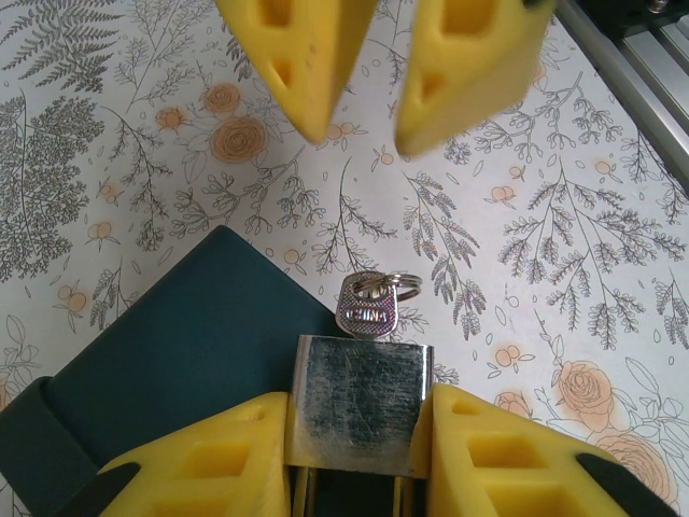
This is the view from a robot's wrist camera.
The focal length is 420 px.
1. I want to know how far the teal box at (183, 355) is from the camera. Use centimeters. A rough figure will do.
Approximately 10 centimeters.
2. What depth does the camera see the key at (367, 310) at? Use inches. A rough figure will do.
Approximately 4 inches.
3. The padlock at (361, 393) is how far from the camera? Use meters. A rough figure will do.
Approximately 0.08 meters.
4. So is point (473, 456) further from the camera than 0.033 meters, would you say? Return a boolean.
True
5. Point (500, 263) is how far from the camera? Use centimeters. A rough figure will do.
Approximately 24 centimeters.
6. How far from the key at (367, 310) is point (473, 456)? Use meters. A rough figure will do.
Approximately 0.04 meters.
